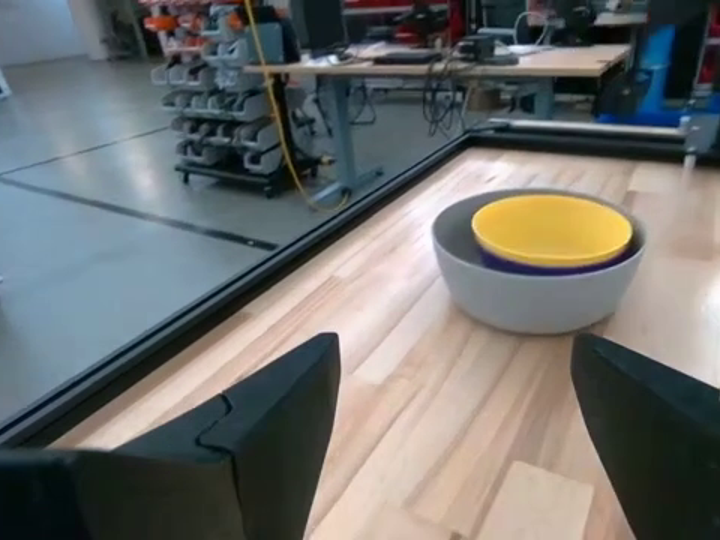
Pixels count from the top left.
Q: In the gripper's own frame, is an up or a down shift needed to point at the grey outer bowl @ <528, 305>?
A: Down
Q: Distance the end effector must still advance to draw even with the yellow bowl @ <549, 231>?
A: 290 mm
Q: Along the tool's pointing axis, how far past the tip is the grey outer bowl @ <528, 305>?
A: 206 mm
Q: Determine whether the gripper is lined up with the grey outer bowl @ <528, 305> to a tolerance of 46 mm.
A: No
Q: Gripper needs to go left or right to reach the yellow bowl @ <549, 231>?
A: Right
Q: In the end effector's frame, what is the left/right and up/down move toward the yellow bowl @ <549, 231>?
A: 99 mm right and 47 mm down
